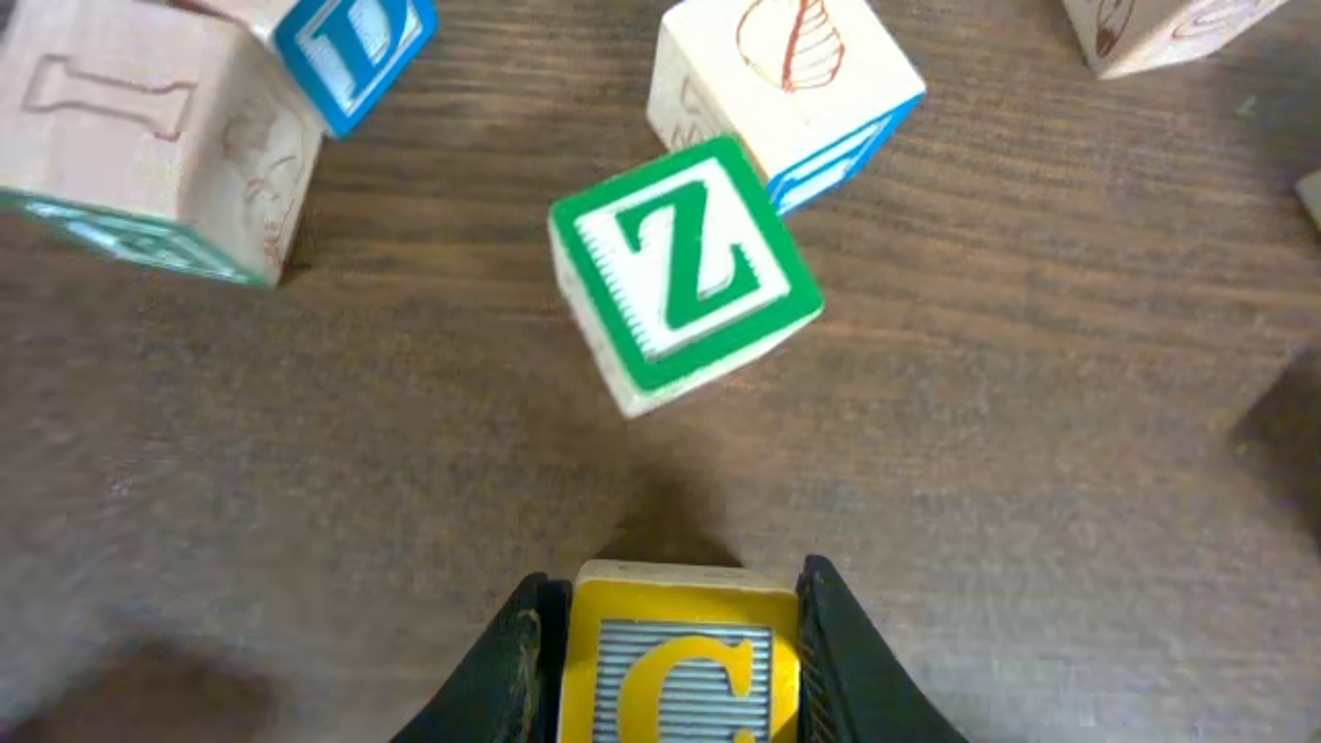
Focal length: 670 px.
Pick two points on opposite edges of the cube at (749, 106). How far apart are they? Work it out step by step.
Physical size ≈ 4.5 cm
Edge pixels: (649, 106), (915, 106)
Size in the image = 915 - 649 = 266 px
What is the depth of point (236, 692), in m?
0.107
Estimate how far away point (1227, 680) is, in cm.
12.2
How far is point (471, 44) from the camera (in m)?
0.131
